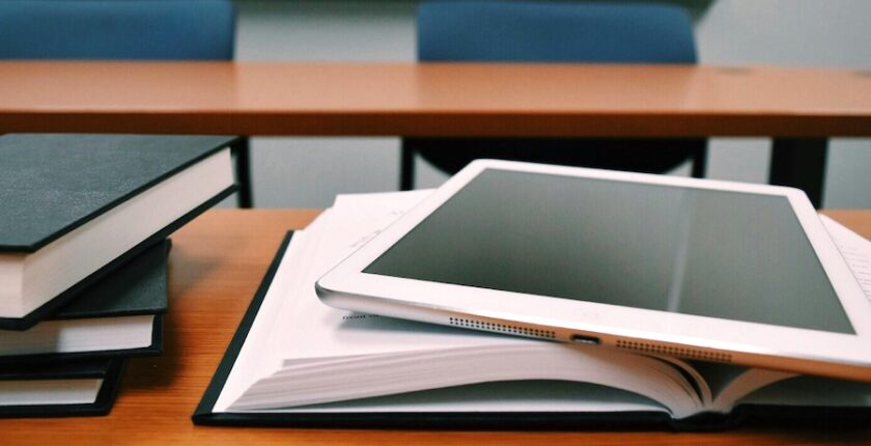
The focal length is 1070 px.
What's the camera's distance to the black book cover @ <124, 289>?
351 millimeters
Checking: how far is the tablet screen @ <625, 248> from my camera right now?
371 millimeters
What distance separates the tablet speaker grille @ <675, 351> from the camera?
311 millimeters
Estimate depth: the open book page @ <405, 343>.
326 millimeters
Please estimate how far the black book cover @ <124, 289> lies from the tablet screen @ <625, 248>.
170 millimeters
